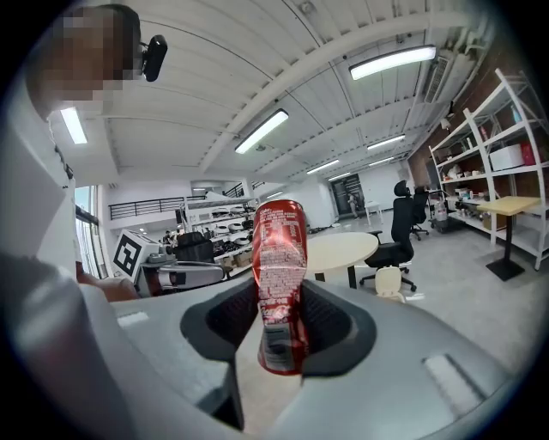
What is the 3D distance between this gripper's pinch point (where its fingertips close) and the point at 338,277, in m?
2.126

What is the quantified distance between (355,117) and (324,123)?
71.6 centimetres

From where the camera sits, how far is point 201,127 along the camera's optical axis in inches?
64.92

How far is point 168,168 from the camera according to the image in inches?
88.09

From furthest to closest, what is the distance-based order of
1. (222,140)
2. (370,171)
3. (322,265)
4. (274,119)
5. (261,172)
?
(370,171) → (261,172) → (222,140) → (274,119) → (322,265)

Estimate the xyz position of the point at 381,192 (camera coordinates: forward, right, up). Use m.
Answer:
(4.867, 4.564, 1.105)

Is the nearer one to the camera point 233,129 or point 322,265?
point 322,265

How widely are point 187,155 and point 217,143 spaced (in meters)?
0.755

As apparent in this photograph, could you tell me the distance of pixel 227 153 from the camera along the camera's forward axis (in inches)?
103.83

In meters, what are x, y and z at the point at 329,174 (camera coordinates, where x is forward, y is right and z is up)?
(5.421, 2.260, 1.913)

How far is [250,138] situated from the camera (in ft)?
6.078

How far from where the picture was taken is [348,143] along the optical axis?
10.983 ft

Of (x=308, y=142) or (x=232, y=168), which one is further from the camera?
(x=232, y=168)

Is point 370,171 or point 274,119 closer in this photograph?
point 274,119

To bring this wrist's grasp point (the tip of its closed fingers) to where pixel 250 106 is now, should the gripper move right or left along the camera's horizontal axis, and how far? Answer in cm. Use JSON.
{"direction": "left", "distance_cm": 38.5}

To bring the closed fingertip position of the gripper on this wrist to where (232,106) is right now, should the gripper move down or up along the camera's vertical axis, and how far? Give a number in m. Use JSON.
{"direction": "up", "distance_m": 1.613}

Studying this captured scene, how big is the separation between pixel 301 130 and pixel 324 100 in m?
0.851

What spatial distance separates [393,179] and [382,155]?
1.120 metres

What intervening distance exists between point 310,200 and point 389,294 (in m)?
4.956

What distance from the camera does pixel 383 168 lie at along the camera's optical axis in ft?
15.005

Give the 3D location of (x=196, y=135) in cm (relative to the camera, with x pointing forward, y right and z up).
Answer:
(177.9, -141.1, 139.3)

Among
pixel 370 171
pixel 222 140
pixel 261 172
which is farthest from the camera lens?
pixel 370 171

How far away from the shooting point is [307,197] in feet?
17.873

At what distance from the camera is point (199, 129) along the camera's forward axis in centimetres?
167.0

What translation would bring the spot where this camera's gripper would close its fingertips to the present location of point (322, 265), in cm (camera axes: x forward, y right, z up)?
(70.1, 29.7, -26.9)

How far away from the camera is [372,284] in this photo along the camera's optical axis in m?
1.312

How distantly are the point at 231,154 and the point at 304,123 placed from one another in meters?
1.729
